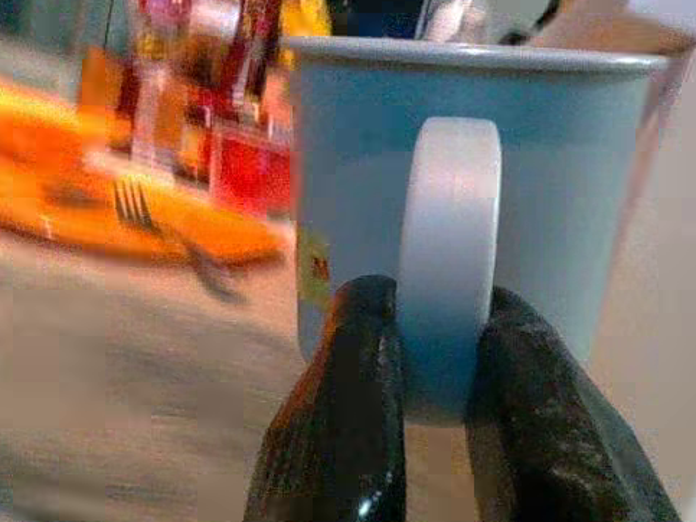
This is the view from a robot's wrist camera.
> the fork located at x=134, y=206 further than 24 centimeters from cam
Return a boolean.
True
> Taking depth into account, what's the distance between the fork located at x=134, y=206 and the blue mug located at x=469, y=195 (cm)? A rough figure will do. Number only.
42
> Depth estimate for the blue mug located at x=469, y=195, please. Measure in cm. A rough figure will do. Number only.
8
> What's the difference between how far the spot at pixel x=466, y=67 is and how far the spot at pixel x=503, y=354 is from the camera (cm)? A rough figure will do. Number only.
2
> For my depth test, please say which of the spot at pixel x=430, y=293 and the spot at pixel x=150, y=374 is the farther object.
spot at pixel x=150, y=374
